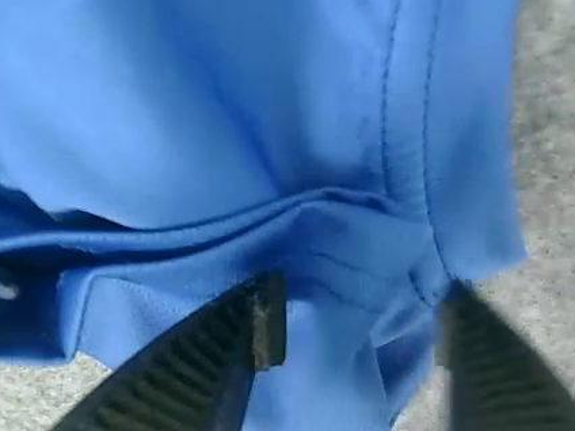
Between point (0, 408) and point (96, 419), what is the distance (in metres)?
0.126

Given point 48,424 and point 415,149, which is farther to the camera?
point 48,424

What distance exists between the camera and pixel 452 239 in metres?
0.135

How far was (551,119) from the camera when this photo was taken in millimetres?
129

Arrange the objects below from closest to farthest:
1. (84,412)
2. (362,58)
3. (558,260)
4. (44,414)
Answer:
1. (84,412)
2. (362,58)
3. (558,260)
4. (44,414)

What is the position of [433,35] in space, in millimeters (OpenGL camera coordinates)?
(28, 34, -114)

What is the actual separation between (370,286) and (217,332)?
41 mm

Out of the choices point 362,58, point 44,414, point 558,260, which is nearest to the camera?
point 362,58

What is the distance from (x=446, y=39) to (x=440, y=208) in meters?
0.036

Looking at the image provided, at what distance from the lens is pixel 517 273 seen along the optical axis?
151mm

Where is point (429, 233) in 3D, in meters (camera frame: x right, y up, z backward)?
(0.031, -0.004, -0.134)

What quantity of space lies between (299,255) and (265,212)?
0.043 feet

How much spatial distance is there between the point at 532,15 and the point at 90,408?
0.105 metres

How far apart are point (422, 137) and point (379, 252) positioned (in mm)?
28

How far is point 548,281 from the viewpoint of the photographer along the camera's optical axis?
0.151 metres

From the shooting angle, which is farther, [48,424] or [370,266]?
[48,424]

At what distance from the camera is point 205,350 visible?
0.106 metres

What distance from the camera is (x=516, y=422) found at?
0.087 m

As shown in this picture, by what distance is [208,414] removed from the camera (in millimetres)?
94

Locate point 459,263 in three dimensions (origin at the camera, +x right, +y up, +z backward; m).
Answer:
(0.039, -0.011, -0.138)

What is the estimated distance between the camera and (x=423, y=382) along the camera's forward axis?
6.54 inches

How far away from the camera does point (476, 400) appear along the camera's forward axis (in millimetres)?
91
